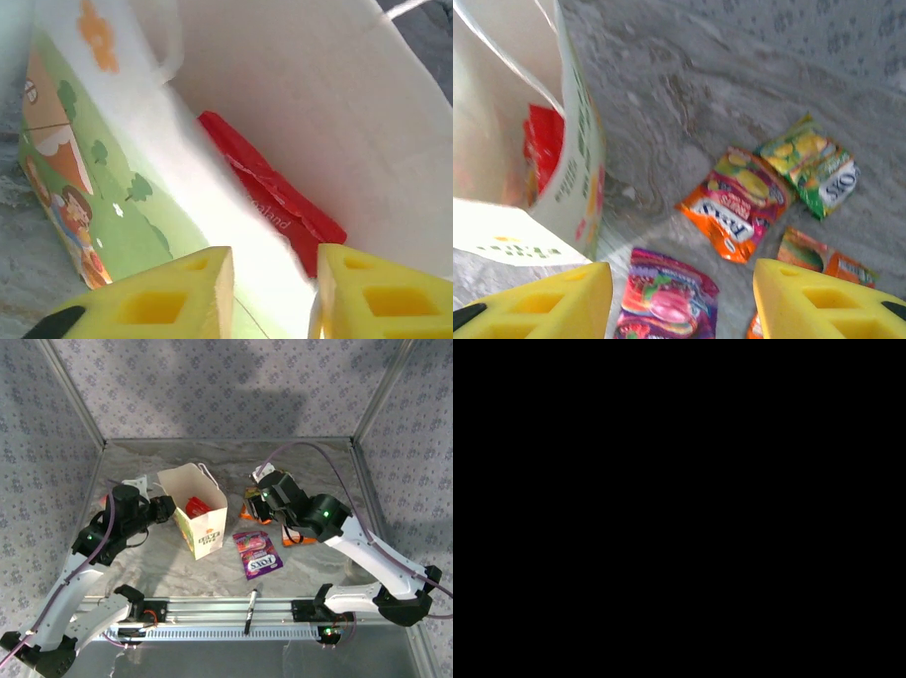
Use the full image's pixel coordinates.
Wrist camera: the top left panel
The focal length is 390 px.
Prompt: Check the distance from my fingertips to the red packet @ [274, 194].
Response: 142 millimeters.

